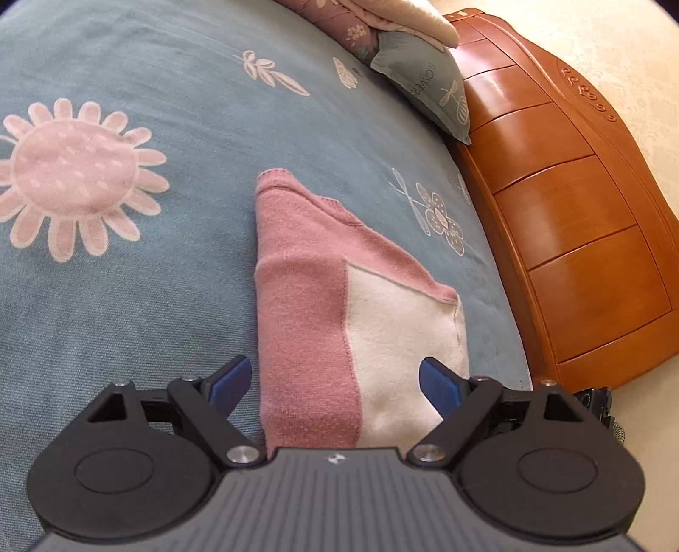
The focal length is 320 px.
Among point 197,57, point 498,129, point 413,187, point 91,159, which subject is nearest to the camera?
point 91,159

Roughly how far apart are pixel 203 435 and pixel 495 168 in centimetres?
100.9

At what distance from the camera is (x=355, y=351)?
0.634 feet

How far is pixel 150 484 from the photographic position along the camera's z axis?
45 mm

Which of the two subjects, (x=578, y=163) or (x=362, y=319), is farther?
(x=578, y=163)

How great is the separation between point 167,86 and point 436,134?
910mm

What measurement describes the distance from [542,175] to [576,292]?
0.36 metres

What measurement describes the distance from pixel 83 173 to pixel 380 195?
35.3 centimetres

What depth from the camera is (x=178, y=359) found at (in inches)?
6.09

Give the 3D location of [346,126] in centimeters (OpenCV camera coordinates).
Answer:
(1.7, -24.2, 43.4)

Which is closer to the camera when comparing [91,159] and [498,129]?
[91,159]

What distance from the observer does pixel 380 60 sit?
25.88 inches

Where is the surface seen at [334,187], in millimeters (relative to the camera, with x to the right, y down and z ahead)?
(-1, -110, 337)

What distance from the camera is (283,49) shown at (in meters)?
0.40

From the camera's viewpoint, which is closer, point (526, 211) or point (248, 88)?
point (248, 88)

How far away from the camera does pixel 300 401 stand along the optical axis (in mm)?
159

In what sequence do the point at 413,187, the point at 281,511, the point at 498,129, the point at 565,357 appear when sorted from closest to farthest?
1. the point at 281,511
2. the point at 413,187
3. the point at 565,357
4. the point at 498,129

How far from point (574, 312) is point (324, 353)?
0.75 m

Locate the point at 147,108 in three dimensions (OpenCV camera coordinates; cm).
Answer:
(-15.3, -14.5, 19.3)

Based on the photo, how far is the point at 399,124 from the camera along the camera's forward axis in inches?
25.85

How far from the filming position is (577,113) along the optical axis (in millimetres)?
700

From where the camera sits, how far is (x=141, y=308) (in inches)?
5.87

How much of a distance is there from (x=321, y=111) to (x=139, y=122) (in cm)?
27.3
